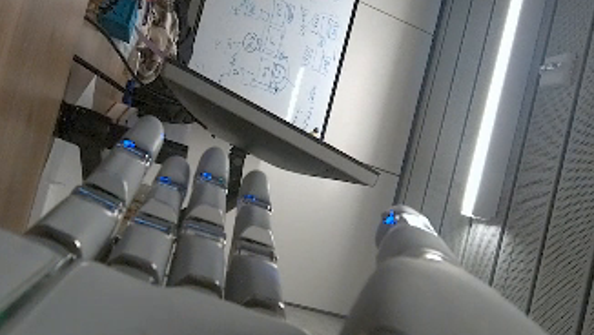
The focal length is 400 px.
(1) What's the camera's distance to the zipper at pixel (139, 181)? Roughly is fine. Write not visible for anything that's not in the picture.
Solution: not visible
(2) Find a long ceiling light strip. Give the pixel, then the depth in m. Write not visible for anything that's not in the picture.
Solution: (498, 71), 1.9 m
